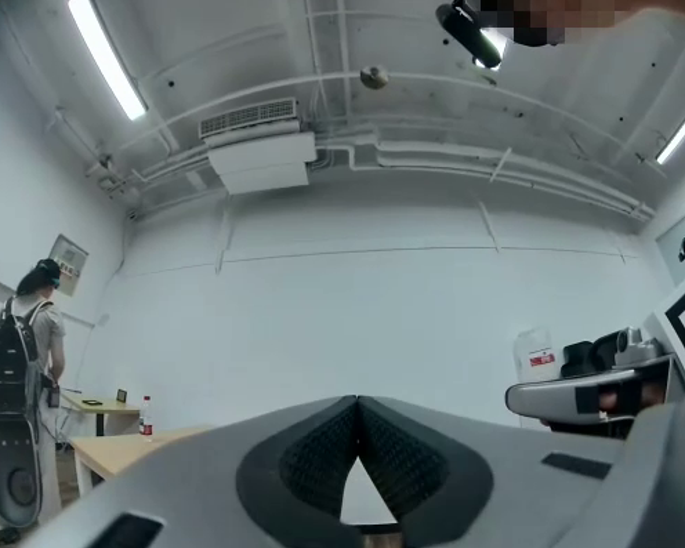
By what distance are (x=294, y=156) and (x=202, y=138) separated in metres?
0.88

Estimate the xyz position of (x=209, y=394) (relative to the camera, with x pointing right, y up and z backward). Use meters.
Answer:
(-1.071, -0.926, -1.345)

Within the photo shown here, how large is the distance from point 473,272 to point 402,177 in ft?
4.53

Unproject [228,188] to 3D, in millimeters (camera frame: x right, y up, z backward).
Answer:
(-1200, 918, -2015)

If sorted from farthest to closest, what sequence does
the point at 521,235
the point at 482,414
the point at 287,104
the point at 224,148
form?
1. the point at 521,235
2. the point at 224,148
3. the point at 287,104
4. the point at 482,414

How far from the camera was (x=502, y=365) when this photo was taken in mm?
1249

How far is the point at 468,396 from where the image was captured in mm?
1180

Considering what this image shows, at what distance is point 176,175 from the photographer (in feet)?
6.70

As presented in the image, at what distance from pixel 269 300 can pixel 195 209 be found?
6.016 feet

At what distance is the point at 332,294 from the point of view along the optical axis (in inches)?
65.14

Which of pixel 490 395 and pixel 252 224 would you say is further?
pixel 252 224

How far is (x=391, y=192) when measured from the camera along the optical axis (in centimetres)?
218.8

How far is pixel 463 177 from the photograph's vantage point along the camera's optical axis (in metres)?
2.26

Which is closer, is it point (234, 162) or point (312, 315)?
point (312, 315)

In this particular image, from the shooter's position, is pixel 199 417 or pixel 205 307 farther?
pixel 205 307

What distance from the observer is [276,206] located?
223.9cm

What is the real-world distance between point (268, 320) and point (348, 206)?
1.37 meters

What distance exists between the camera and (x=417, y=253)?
1774mm

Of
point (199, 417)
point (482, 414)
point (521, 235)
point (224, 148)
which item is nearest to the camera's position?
point (482, 414)

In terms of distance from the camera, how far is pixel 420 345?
1398 mm

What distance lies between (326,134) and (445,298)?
177.1cm

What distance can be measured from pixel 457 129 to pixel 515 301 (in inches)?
70.03

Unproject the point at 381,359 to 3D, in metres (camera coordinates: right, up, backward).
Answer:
(0.277, -0.607, -1.382)
